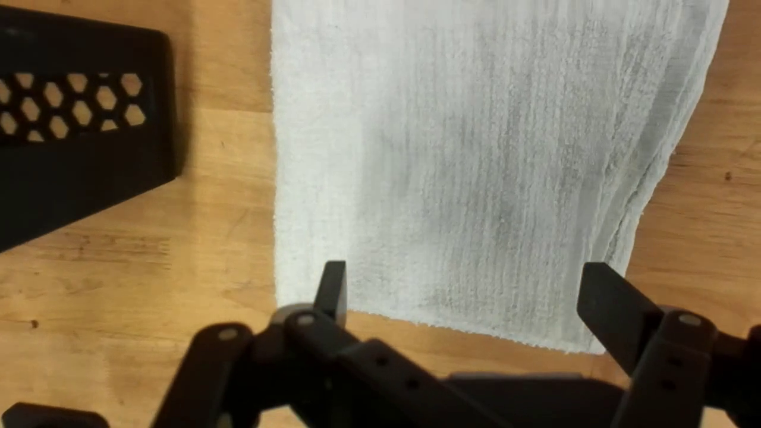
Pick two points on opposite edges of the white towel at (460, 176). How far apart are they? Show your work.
Real size ~ 19.9 cm
Edges: (277, 176), (662, 176)
Size in pixels = 662 - 277 = 385 px
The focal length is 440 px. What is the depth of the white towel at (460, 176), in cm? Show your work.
Distance from the camera = focal length * real size / size in pixels = 440 * 19.9 / 385 = 22.7 cm
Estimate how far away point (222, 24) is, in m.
0.223
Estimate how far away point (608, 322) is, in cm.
14.1
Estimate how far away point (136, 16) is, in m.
0.226
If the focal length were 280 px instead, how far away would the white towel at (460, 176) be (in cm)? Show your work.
Distance from the camera = focal length * real size / size in pixels = 280 * 19.9 / 385 = 14.5 cm
